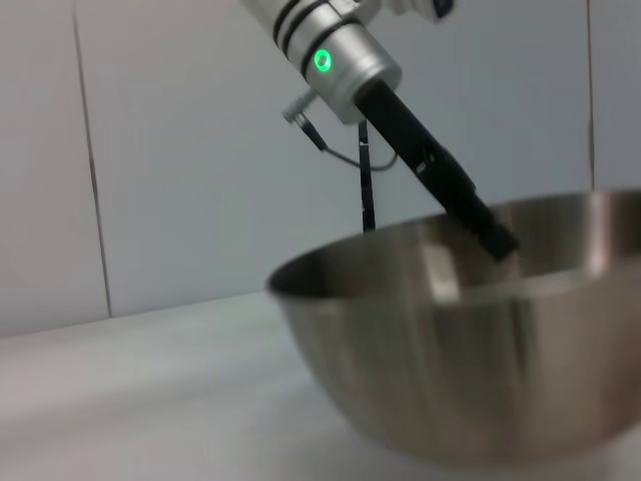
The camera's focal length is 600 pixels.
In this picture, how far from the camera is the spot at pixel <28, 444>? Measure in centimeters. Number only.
42.8
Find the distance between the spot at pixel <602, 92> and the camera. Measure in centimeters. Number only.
61.1
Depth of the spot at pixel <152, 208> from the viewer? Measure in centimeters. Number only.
82.9
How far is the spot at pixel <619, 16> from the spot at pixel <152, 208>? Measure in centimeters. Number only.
59.7
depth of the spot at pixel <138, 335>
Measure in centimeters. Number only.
71.6
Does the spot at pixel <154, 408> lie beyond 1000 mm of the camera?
No.
